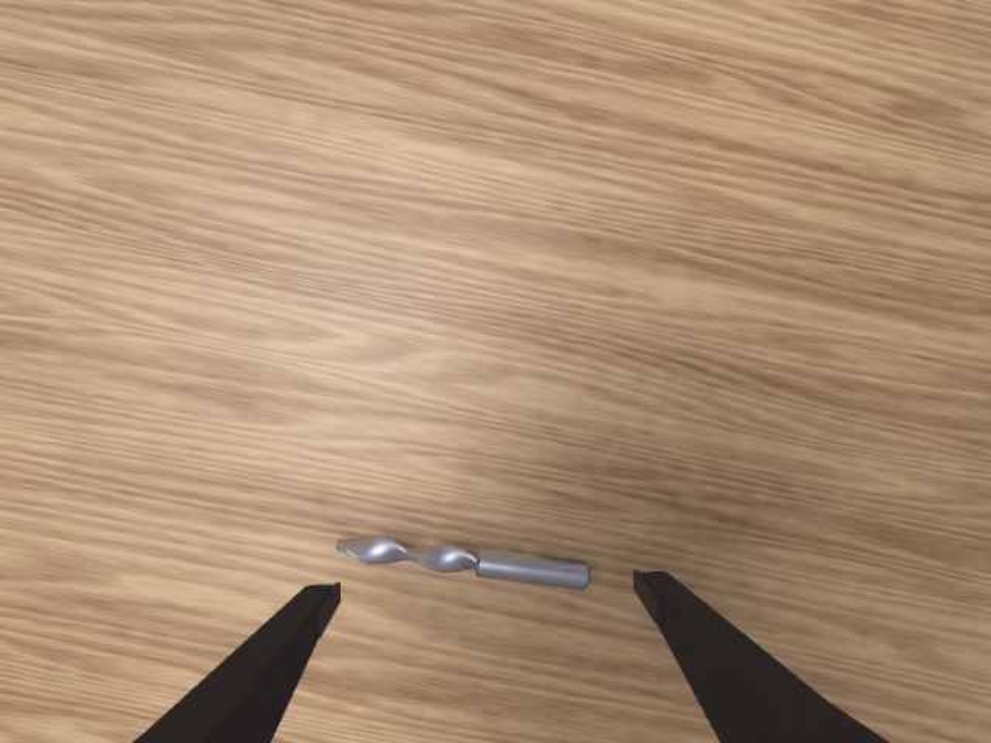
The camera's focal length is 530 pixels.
Prompt: from the fingertips, is the drill bit under 2 cm away
Yes or no?
Response: no

Prompt: What lateral offset separates the spot at (626, 96) from the gripper's fingertips? Tell me briefly.
Response: Looks like 4.4 cm to the right.

Prompt: is the spot at (27, 98) more right than the gripper fingers
Yes or no?
Response: no

Prompt: The spot at (499, 58): how far in front of the fingers, along the direction the hand points? Tell me briefly.
Response: Roughly 4.3 cm ahead of the tips.

Prompt: What left/right and up/down correction puts the spot at (499, 58) dead ahead of the jaws? Tell me briefly.
Response: 0.4 cm to the right and 14.8 cm up to line up with the spot at (499, 58).

Prompt: Give the along-axis distance from the fingertip plane to the spot at (27, 98). Tell me briefly.
Response: It's 4.2 cm.

Prompt: From the tips of the fingers, how far forward along the approach axis is the spot at (626, 96)? Tell me briefly.
Response: About 4.3 cm.

Prompt: Homework: in the wrist camera image, how far above or below the gripper axis is the spot at (626, 96)? Tell me briefly.
Response: The spot at (626, 96) is 13.7 cm up.

